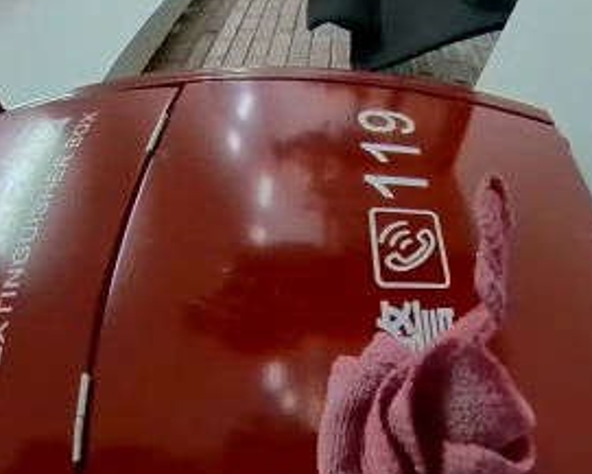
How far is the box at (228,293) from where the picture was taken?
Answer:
It's about 6 inches away.
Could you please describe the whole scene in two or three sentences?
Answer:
A crumpled pink cloth rests against a glossy red fire extinguisher box with white lettering and a telephone symbol. Behind the box there is a brick-patterned floor, pale surfaces at the sides and a dark object near the top.
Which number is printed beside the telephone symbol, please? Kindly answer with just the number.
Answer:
119
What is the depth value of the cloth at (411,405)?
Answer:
Estimated at 3 inches.
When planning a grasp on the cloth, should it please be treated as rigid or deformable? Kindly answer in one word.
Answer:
Deformable
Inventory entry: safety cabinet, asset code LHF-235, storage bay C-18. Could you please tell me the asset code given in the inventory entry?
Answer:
LHF-235
